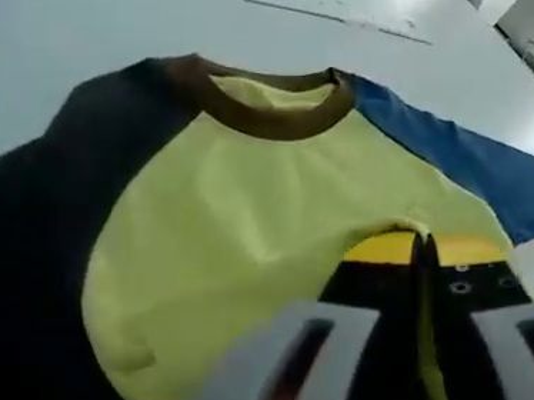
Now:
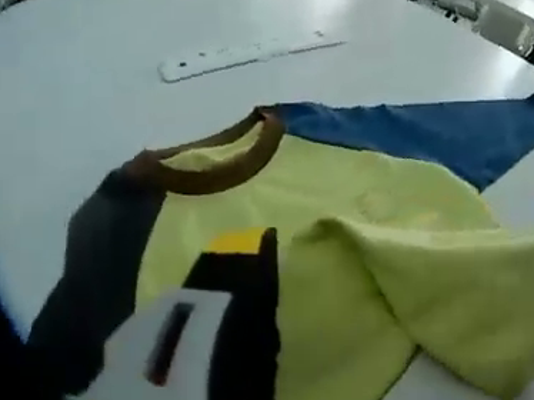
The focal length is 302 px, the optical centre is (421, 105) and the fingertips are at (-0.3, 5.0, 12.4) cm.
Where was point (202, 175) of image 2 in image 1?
[249, 111]
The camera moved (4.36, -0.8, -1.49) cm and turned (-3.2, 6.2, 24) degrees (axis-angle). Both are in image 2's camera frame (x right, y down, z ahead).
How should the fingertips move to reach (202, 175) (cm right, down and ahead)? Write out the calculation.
Same point in image 1: (249, 111)
Lens distortion: too large to triangulate
Estimated depth ≈ 17.5 cm
Right of the camera ≈ -16.2 cm
Down from the camera ≈ 5.2 cm
Offset = (right, down, depth) − fingertips = (-16.2, 5.2, 17.5) − (-0.3, 5.0, 12.4) = (-15.9, 0.2, 5.1) cm
Between the fingers? no
